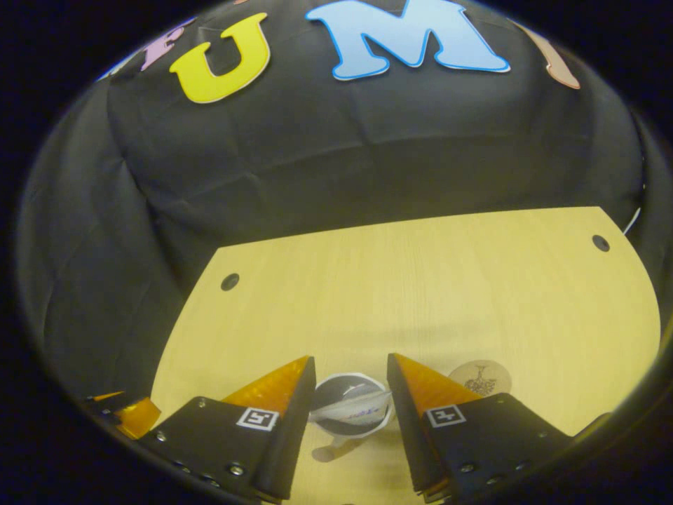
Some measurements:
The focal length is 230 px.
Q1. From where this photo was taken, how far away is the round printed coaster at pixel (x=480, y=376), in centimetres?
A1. About 19.1 centimetres from the camera.

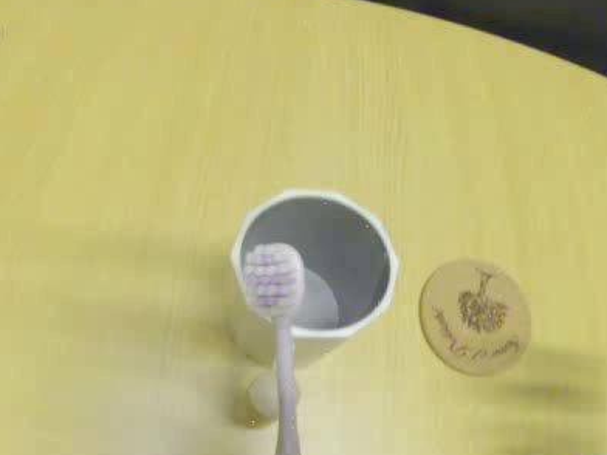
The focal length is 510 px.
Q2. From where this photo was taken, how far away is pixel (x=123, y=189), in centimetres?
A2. About 26.8 centimetres from the camera.

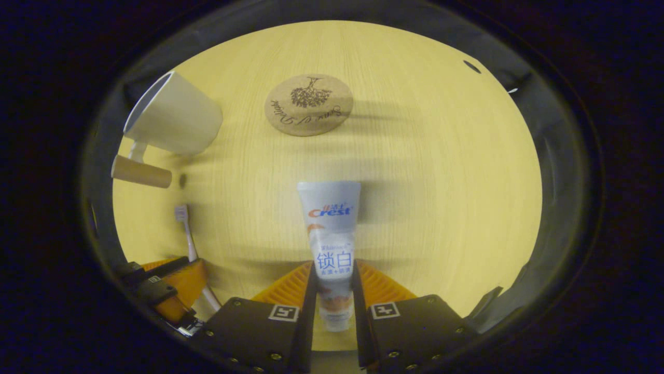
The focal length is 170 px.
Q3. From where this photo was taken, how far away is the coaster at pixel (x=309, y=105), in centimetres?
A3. About 14.9 centimetres from the camera.

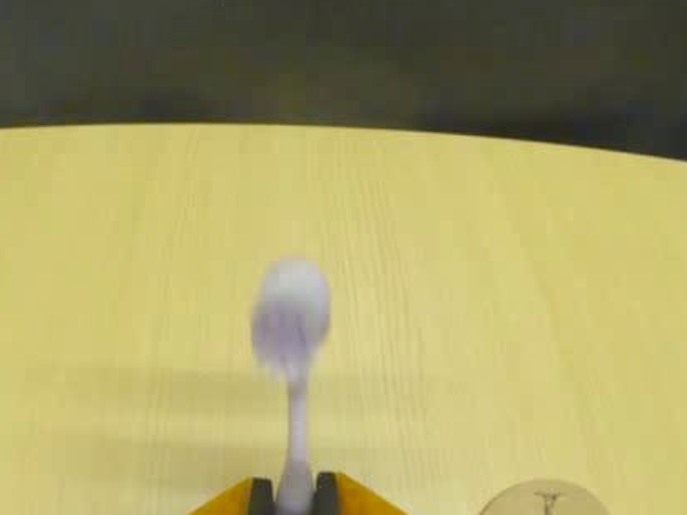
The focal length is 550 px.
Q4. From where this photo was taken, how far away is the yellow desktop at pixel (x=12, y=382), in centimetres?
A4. About 28.0 centimetres from the camera.

